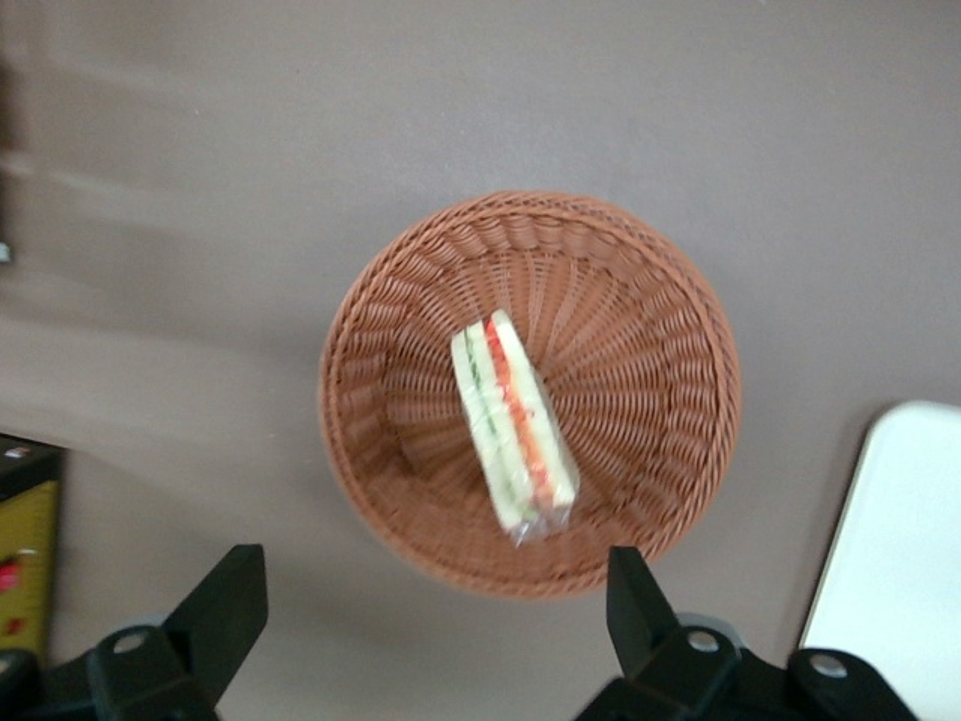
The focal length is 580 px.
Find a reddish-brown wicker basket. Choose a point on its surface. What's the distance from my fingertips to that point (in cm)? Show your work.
Where the fingertips would meet: pixel (441, 554), depth ~ 16.3 cm
Reddish-brown wicker basket: pixel (622, 326), depth ~ 43.2 cm
Ahead = object depth - fingertip depth = 43.2 - 16.3 = 26.9 cm
Right of the fingertips ~ 11.4 cm
Down from the fingertips ~ -8.3 cm
Distance = sqrt(ahead**2 + right**2 + down**2) = sqrt(26.9**2 + 11.4**2 + (-8.3)**2) = 30.4 cm
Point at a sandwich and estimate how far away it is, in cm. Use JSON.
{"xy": [532, 476], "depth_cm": 34.8}
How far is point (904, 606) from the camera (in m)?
0.475
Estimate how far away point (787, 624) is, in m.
0.486
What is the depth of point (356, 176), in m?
0.435
